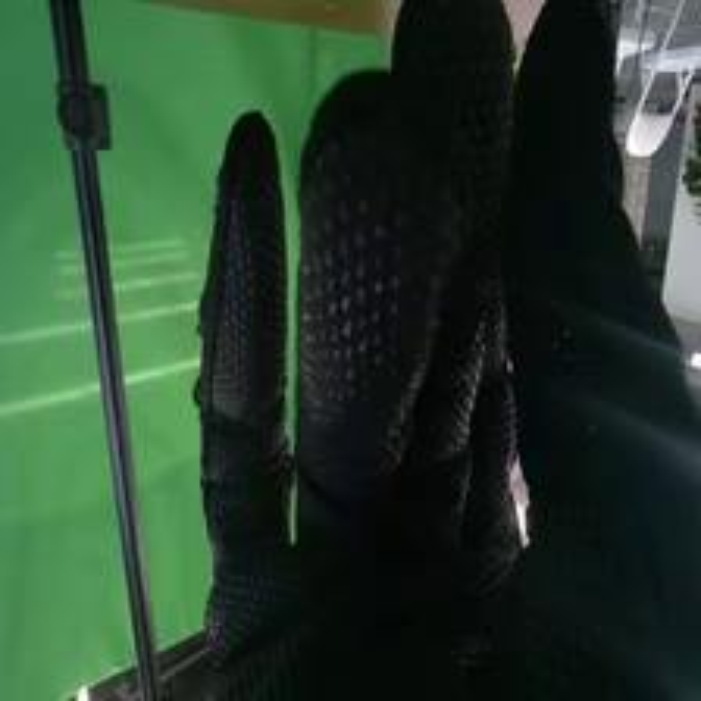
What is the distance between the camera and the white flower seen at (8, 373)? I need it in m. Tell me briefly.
I don't see any white flower in this image.

Locate the green backdrop and estimate the distance from the camera (m).
(142, 361), 1.074 meters

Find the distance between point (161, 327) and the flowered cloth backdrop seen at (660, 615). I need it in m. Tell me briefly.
I don't see a flowered cloth backdrop.

Could you check if point (183, 364) is closer to the camera than 0.51 meters? (Y/N)
N

